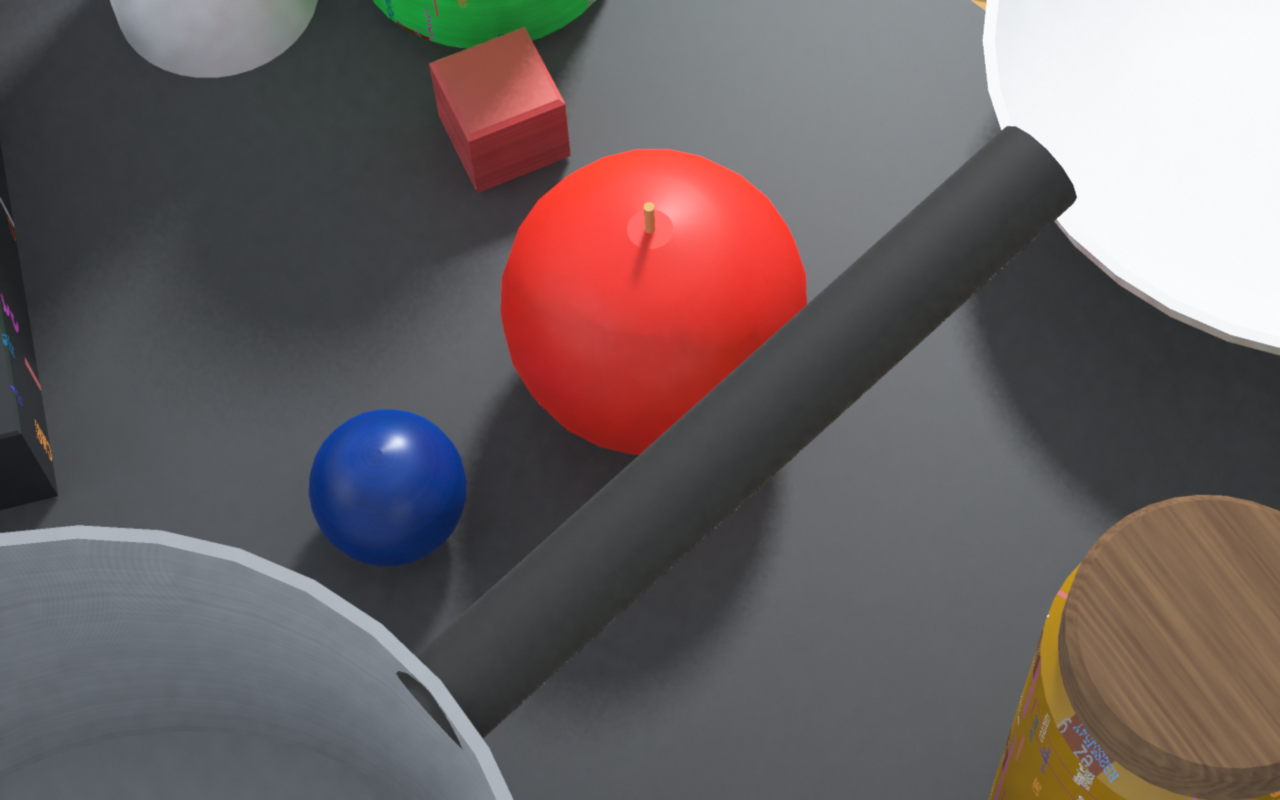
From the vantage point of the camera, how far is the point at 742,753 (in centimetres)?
58.7

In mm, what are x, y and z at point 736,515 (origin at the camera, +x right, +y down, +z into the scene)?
(25, 30, 617)

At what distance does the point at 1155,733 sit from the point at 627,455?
0.218 m

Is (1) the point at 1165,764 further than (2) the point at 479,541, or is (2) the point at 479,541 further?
(2) the point at 479,541

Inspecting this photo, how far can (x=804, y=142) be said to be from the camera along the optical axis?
669mm

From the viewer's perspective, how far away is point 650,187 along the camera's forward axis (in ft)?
1.905

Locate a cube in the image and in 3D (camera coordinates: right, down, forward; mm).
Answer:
(501, 109), at (-37, -79, 643)

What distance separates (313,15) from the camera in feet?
2.278

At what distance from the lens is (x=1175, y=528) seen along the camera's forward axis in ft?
1.493

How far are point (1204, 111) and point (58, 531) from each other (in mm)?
344

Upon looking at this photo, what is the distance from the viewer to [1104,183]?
0.648m

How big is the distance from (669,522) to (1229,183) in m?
0.247

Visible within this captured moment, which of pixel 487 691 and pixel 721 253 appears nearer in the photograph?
pixel 487 691

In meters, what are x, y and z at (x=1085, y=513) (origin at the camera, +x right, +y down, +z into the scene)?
(0.115, 0.029, 0.614)

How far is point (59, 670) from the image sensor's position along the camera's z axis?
1.804 feet

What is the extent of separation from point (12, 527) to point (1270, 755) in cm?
33.8

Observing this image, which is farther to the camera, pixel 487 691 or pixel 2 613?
pixel 2 613

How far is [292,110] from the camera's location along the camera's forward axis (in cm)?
67.9
